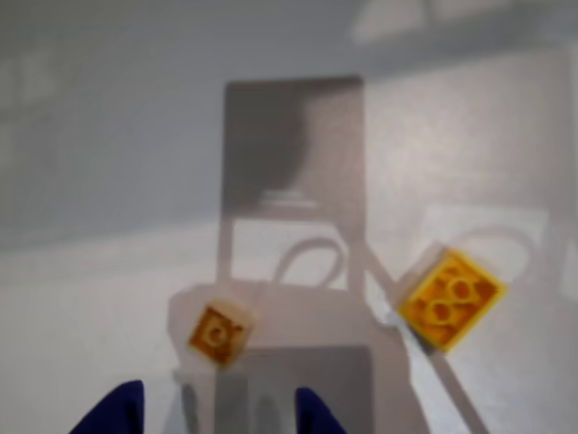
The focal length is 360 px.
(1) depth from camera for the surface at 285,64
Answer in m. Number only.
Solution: 0.161
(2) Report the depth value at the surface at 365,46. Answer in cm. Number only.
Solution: 15.2
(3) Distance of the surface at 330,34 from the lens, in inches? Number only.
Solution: 6.2
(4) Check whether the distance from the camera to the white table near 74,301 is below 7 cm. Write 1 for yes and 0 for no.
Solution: 0
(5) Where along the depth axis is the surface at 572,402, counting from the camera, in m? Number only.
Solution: 0.126
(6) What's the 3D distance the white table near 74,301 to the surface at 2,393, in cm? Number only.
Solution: 6.6
